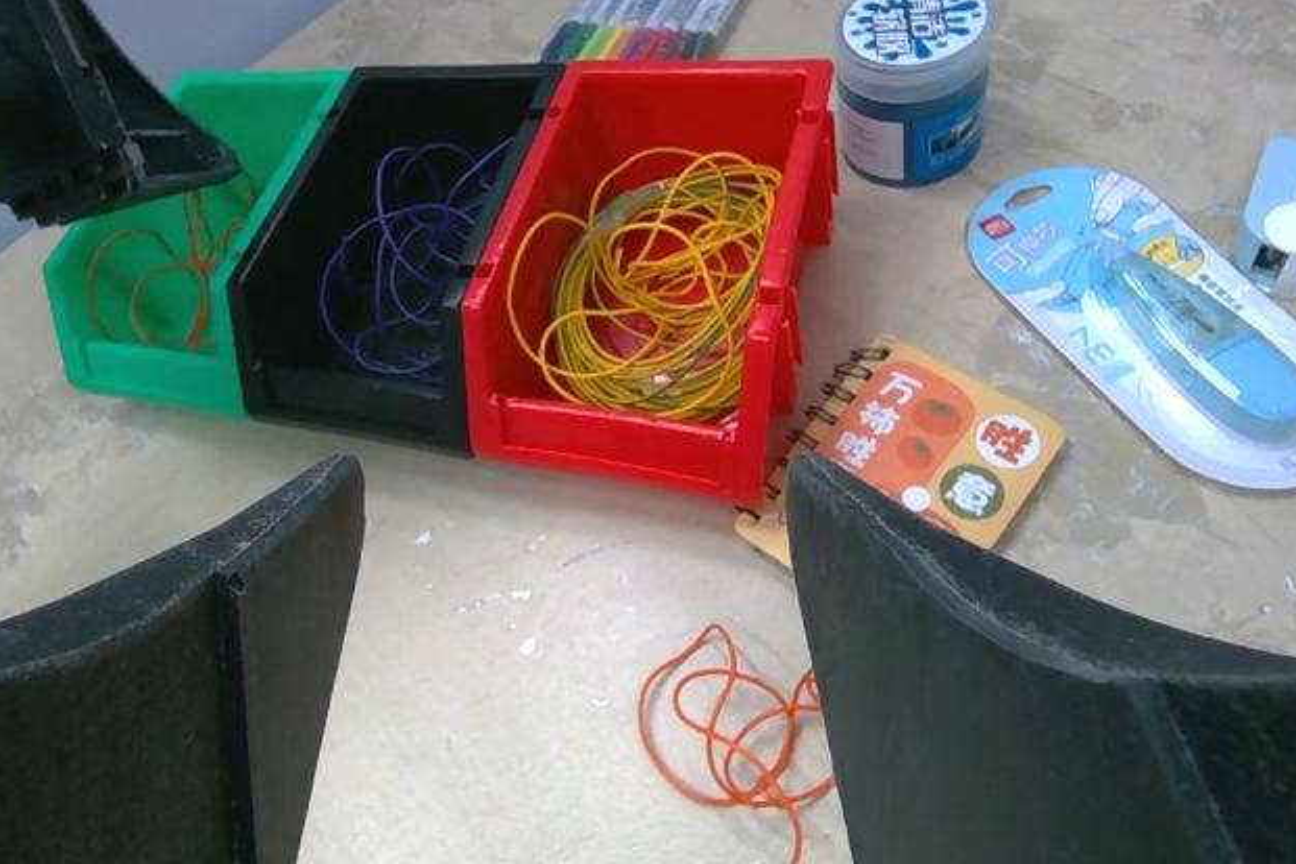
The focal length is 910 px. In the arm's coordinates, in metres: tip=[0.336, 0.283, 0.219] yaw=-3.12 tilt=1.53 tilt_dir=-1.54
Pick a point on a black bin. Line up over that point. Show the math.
Black bin: pixel (309, 353)
Spot straight below the gripper: (750, 765)
Offset right in the picture ≈ -0.185 m
Offset up in the picture ≈ 0.190 m
Picture right, in the arm's axes = (cos(yaw), sin(yaw)) = (cos(-3.12), sin(-3.12)) = (-1.000, -0.022)
Picture up, in the arm's axes = (-sin(yaw), cos(yaw)) = (0.022, -1.000)
Move = offset right × picture right + offset up × picture up = -0.185 × (-1.000, -0.022) + 0.190 × (0.022, -1.000) = (0.189, -0.186) m
Target = tip + move = (0.336, 0.283) + (0.189, -0.186) = (0.525, 0.097) m
Length of the move = √(0.189² + (-0.186)²) = 0.265 m
Already lined up (within 0.02 m)? 0.265 ≥ 0.02, so no
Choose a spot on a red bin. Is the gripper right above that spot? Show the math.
Red bin: pixel (629, 437)
Spot straight below the gripper: (750, 765)
Offset right in the picture ≈ -0.028 m
Offset up in the picture ≈ 0.110 m
Picture right, in the arm's axes = (cos(yaw), sin(yaw)) = (cos(-3.12), sin(-3.12)) = (-1.000, -0.022)
Picture up, in the arm's axes = (-sin(yaw), cos(yaw)) = (0.022, -1.000)
Move = offset right × picture right + offset up × picture up = -0.028 × (-1.000, -0.022) + 0.110 × (0.022, -1.000) = (0.030, -0.109) m
Target = tip + move = (0.336, 0.283) + (0.030, -0.109) = (0.366, 0.174) m
Length of the move = √(0.030² + (-0.109)²) = 0.113 m
Lined up (within 0.02 m)? 0.113 ≥ 0.02, so no
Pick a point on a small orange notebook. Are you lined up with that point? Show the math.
Small orange notebook: pixel (915, 449)
Spot straight below the gripper: (750, 765)
Offset right in the picture ≈ 0.075 m
Offset up in the picture ≈ 0.103 m
Picture right, in the arm's axes = (cos(yaw), sin(yaw)) = (cos(-3.12), sin(-3.12)) = (-1.000, -0.022)
Picture up, in the arm's axes = (-sin(yaw), cos(yaw)) = (0.022, -1.000)
Move = offset right × picture right + offset up × picture up = 0.075 × (-1.000, -0.022) + 0.103 × (0.022, -1.000) = (-0.073, -0.105) m
Target = tip + move = (0.336, 0.283) + (-0.073, -0.105) = (0.263, 0.178) m
Length of the move = √((-0.073)² + (-0.105)²) = 0.128 m
Lined up (within 0.02 m)? 0.128 ≥ 0.02, so no
